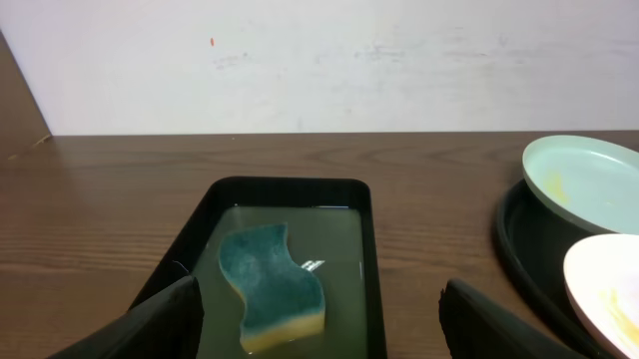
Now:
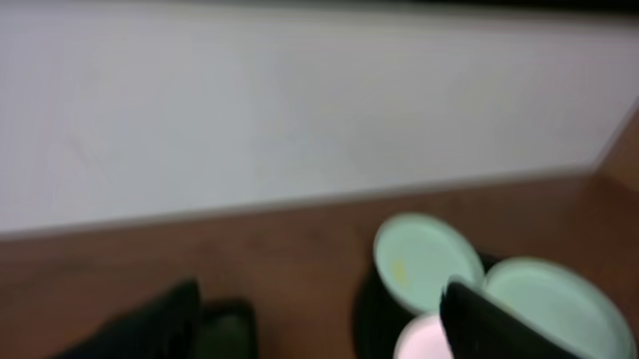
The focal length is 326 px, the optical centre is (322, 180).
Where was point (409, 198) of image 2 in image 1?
hidden
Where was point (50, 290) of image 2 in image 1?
[175, 171]
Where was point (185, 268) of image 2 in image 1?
[295, 170]
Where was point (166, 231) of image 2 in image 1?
[279, 144]
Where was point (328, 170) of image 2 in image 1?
[458, 92]
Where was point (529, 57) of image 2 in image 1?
out of view
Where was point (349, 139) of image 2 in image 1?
[488, 50]
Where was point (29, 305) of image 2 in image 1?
[158, 178]
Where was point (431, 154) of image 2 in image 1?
[599, 80]
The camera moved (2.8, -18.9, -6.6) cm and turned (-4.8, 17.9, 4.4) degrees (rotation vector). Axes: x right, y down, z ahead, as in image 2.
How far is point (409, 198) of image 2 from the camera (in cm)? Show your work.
In image 1: hidden, so can't triangulate
Depth ≈ 71.9 cm
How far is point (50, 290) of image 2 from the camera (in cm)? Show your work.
In image 1: (175, 171)
Lens distortion: small
With the camera's turn undone = (175, 171) rotated by (4.8, -17.9, -4.4) degrees = (24, 157)
Shift in y = 157 - 290 = -133 px
Pixels from centre = 157 - 180 = -23 px
Depth = (focal length * move down - pixels from centre * move ahead) / shift = (326 * (-18.9) - (-23) * (-6.6)) / (-133) = (-6161.4 - 151.8) / (-133) = -6313.2 / (-133) = 47.5 cm
